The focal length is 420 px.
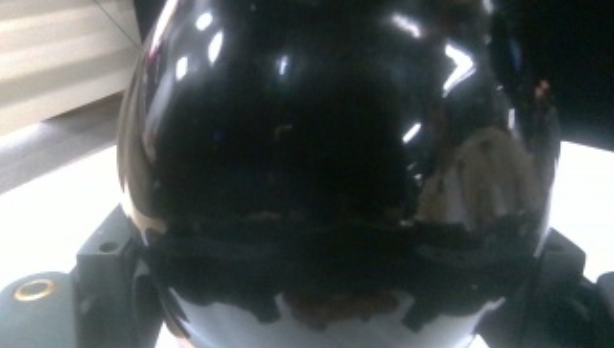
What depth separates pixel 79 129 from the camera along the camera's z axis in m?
1.721

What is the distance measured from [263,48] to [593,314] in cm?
6.7

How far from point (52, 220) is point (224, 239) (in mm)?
316

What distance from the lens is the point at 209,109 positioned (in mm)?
52

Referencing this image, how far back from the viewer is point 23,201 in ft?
1.068

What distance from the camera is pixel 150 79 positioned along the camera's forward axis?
58 millimetres

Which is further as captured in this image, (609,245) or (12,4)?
(12,4)

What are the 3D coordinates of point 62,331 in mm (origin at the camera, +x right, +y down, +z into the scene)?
(-35, 23, 57)

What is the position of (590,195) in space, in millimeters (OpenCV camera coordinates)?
(227, 18, 354)

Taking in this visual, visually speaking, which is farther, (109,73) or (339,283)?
(109,73)

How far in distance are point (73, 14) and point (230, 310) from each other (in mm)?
1671

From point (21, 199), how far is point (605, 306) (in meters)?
0.388

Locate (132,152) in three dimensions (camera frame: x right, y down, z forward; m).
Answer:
(-0.026, -0.003, 0.061)

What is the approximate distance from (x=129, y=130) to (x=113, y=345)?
4.1cm

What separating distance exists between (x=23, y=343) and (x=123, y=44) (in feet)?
5.955

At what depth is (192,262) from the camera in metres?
0.060

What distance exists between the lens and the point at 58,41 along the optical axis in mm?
1376

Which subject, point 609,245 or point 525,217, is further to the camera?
point 609,245

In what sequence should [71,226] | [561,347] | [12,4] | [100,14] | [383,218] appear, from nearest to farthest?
1. [383,218]
2. [561,347]
3. [71,226]
4. [12,4]
5. [100,14]

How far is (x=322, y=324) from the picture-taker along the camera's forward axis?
6.0 centimetres

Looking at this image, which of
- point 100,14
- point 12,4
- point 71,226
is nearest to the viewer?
point 71,226

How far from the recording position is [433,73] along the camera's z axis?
51mm

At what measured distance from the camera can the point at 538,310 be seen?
0.076 m
